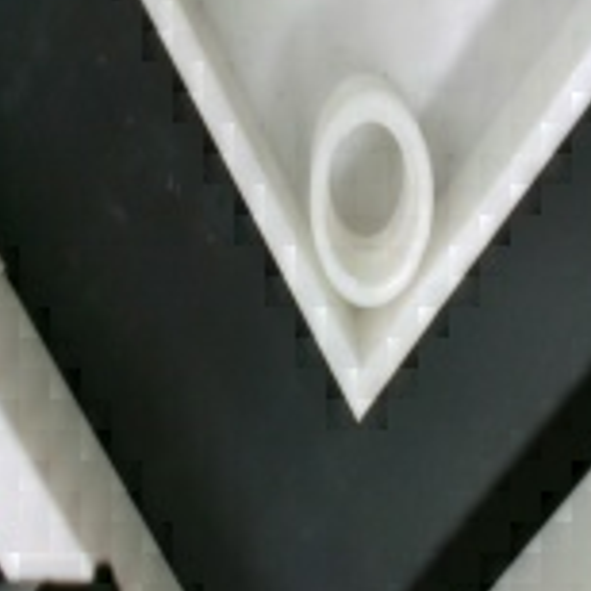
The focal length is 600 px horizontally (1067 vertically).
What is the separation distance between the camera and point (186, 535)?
0.681 feet

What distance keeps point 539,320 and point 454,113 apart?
4.9cm

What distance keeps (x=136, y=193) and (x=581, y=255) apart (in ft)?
0.459

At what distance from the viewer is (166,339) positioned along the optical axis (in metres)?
0.197

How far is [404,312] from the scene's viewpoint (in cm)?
16.1

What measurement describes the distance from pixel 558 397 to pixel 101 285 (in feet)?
0.489

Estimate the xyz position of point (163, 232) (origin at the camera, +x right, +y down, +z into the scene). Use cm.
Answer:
(-4.1, -1.1, 19.1)

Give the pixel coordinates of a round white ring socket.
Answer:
(370, 193)

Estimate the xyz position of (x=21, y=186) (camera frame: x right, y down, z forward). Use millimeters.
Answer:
(-83, -19, 191)

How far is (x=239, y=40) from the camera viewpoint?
177mm

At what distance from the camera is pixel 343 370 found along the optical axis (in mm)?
163

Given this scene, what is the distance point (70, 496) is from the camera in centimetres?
18.1

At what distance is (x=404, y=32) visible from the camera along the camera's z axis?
0.176 m

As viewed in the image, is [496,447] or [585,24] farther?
[496,447]

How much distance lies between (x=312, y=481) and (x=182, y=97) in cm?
8.1

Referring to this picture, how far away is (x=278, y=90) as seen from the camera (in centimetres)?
17.9

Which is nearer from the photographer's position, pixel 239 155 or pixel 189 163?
pixel 239 155

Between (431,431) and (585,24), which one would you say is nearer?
(585,24)
